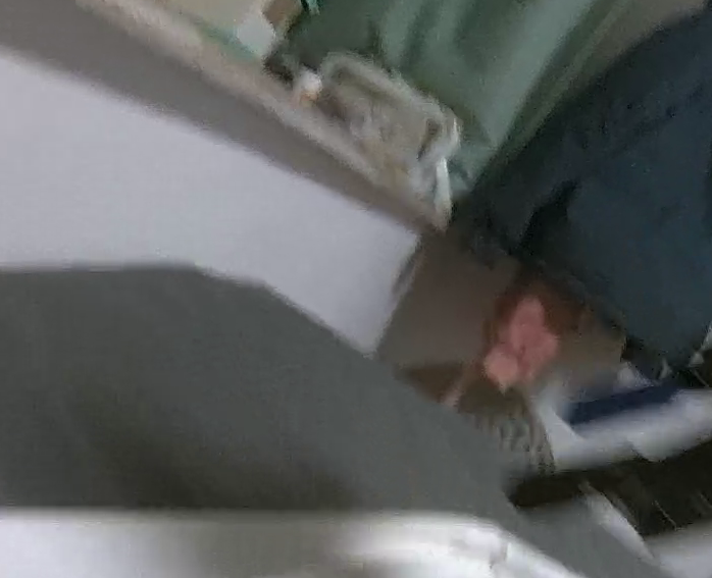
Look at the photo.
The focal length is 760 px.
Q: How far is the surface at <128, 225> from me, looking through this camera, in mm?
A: 507 mm.
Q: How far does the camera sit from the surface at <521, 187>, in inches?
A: 54.1 in.
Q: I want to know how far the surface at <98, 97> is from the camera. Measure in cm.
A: 39.8 cm.
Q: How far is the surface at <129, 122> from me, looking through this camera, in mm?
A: 440 mm.
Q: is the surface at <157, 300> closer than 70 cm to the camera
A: Yes.
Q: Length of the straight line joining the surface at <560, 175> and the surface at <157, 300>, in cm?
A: 101.3 cm.
